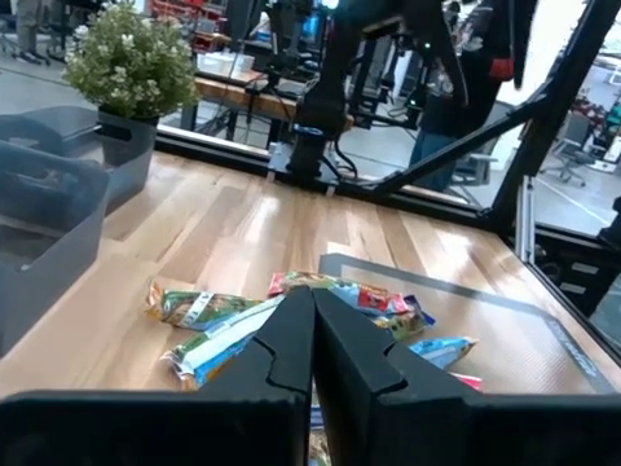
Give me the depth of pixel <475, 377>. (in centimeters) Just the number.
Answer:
38.9
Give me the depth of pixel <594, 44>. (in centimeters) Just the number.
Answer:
69.4
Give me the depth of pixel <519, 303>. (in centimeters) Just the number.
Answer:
56.1
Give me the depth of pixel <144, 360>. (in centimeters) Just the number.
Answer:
30.1
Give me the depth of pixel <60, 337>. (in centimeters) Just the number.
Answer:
29.7
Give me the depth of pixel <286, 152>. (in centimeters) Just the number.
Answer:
83.8
